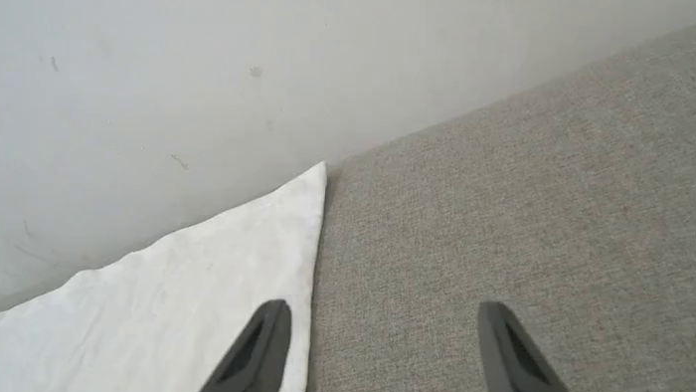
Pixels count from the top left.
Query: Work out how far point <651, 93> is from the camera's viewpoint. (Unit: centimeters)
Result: 26.4 cm
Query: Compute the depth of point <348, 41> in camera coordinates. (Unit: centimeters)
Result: 42.9 cm
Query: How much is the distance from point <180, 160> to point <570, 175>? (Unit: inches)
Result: 15.4 in
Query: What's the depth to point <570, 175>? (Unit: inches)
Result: 9.5 in
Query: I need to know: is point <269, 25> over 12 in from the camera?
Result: yes
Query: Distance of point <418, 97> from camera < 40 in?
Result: yes
